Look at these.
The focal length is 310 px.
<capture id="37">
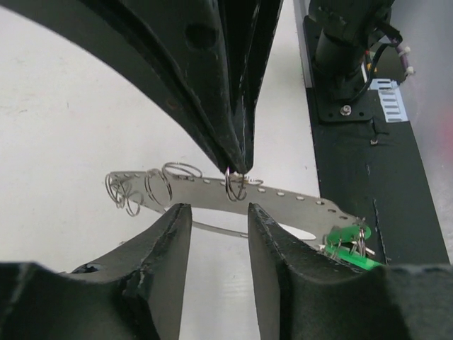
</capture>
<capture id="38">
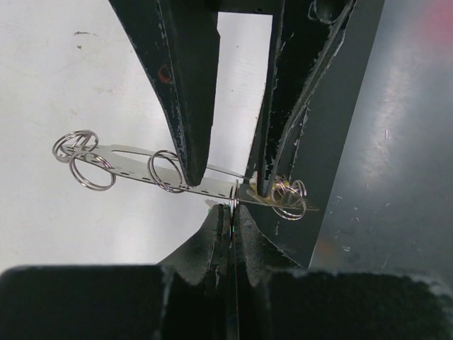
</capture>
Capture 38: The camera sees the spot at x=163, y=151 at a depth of 394 millimeters.
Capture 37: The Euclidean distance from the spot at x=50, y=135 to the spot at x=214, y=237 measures 272 millimeters.
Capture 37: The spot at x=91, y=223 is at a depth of 382 millimeters.
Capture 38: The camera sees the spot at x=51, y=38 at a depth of 367 millimeters.
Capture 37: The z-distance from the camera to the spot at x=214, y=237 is 363 millimeters.
